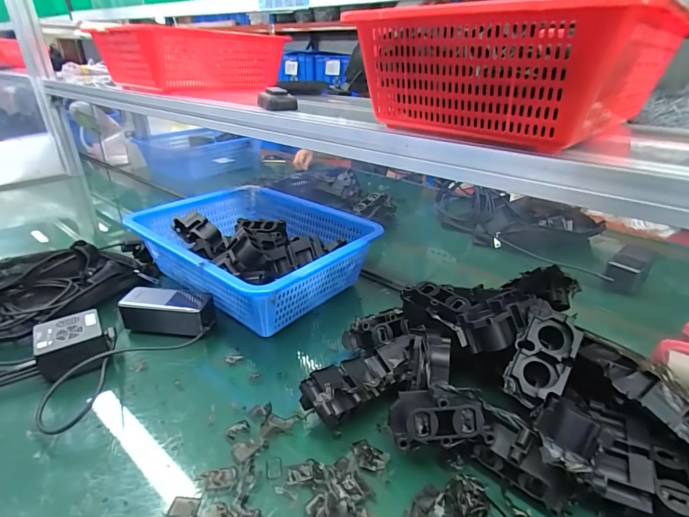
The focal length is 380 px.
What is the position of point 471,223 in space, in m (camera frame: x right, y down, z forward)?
(0.343, -0.094, 1.029)

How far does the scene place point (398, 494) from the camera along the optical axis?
384 millimetres

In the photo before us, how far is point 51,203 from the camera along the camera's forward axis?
1469 millimetres

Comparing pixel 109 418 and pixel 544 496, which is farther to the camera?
pixel 109 418

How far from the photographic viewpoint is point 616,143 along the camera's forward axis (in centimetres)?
48.3

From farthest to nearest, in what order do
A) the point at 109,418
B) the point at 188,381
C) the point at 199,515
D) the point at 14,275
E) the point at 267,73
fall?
the point at 109,418 → the point at 267,73 → the point at 14,275 → the point at 188,381 → the point at 199,515

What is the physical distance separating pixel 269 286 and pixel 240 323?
161 millimetres

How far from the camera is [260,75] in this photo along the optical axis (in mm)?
982

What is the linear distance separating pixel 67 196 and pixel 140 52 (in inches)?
37.59

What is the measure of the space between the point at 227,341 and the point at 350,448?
265mm

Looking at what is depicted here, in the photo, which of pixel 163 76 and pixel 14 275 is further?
pixel 163 76

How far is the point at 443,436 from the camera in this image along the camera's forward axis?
38.1cm

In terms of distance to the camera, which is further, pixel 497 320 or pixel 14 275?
pixel 14 275

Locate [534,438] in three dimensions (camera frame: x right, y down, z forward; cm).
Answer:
(18.9, 17.9, 38.1)

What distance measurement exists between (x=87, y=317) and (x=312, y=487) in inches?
15.80

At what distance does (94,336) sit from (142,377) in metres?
0.09

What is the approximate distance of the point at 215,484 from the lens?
386 mm

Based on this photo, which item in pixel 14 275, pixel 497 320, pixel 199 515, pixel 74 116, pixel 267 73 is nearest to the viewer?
pixel 199 515

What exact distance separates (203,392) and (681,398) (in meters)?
0.53

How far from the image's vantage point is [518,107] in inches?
14.01

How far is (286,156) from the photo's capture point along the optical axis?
1.50 m

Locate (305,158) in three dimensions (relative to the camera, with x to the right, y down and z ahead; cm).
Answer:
(-15.4, -39.3, 149.8)

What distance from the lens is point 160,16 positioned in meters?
1.03
